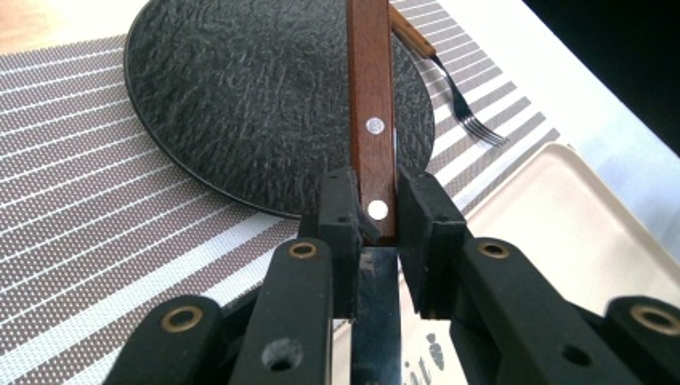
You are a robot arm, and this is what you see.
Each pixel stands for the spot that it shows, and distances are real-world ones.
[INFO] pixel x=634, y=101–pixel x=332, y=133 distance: 56.3 cm
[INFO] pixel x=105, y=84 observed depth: 20.8 cm
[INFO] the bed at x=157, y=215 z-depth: No bed in view
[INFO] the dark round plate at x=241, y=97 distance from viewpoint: 22.8 cm
